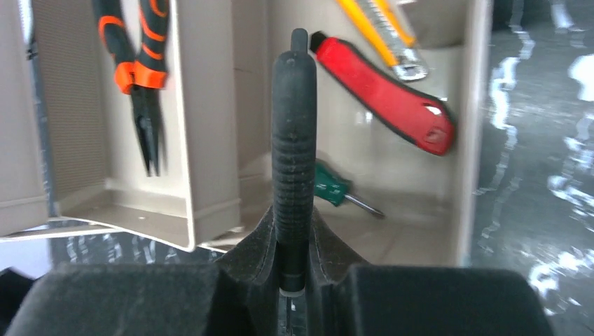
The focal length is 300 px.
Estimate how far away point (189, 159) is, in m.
0.171
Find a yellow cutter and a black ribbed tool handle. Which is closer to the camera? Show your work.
Yellow cutter: at (382, 28), depth ≈ 24.9 cm
Black ribbed tool handle: at (293, 133), depth ≈ 7.9 cm
Depths: 7.9 < 24.9
Answer: black ribbed tool handle
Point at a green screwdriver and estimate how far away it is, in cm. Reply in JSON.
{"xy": [335, 187], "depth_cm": 27.8}
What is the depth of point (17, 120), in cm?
19.9
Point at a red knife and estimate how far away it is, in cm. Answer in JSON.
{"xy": [391, 91], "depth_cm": 24.5}
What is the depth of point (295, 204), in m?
0.090
